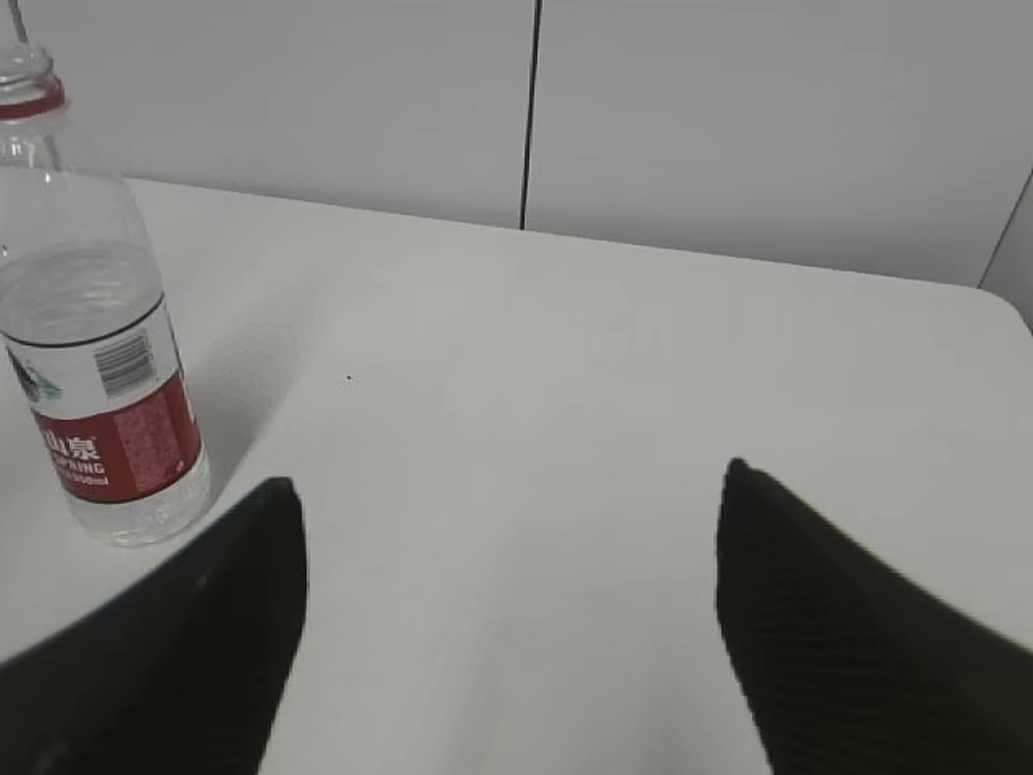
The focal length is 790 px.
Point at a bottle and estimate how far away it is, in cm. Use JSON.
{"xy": [84, 315], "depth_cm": 29.7}
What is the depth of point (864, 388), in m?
0.506
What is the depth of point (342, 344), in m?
0.511
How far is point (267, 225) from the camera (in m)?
0.625
